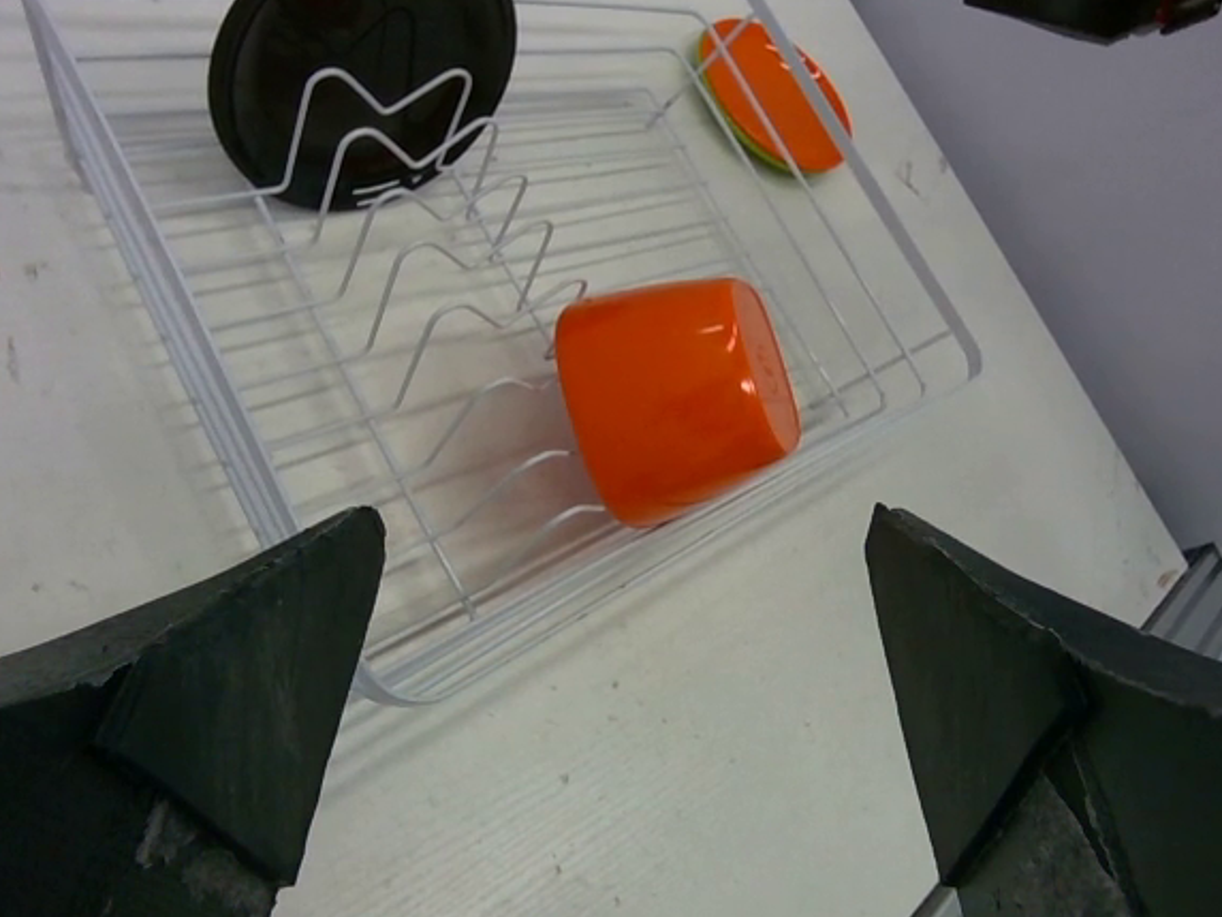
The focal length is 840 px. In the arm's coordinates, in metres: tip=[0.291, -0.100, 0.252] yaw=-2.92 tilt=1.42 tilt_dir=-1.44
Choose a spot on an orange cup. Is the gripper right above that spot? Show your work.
Orange cup: pixel (678, 394)
Where the gripper would land: (314, 761)
Error right in the picture ≈ 0.091 m
Error up in the picture ≈ 0.132 m
Picture right, in the arm's axes = (cos(yaw), sin(yaw)) = (cos(-2.92), sin(-2.92)) = (-0.976, -0.220)
Picture up, in the arm's axes = (-sin(yaw), cos(yaw)) = (0.220, -0.976)
Move = error right × picture right + error up × picture up = 0.091 × (-0.976, -0.220) + 0.132 × (0.220, -0.976) = (-0.060, -0.149) m
Goal = tip + move = (0.291, -0.100) + (-0.060, -0.149) = (0.231, -0.249) m
Length of the move = √((-0.060)² + (-0.149)²) = 0.161 m
Lined up (within 0.02 m)? 0.161 ≥ 0.02, so no
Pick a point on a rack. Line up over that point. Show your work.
Rack: pixel (359, 353)
Where the gripper would land: (314, 761)
Error right in the picture ≈ -0.018 m (measured parallel to the ground, though from here the point appears right of the landing spot)
Error up in the picture ≈ 0.182 m
Picture right, in the arm's axes = (cos(yaw), sin(yaw)) = (cos(-2.92), sin(-2.92)) = (-0.976, -0.220)
Picture up, in the arm's axes = (-sin(yaw), cos(yaw)) = (0.220, -0.976)
Move = error right × picture right + error up × picture up = -0.018 × (-0.976, -0.220) + 0.182 × (0.220, -0.976) = (0.058, -0.174) m
Goal = tip + move = (0.291, -0.100) + (0.058, -0.174) = (0.349, -0.274) m
Length of the move = √(0.058² + (-0.174)²) = 0.183 m
Lined up before the move (within 0.02 m)? 0.183 ≥ 0.02, so no
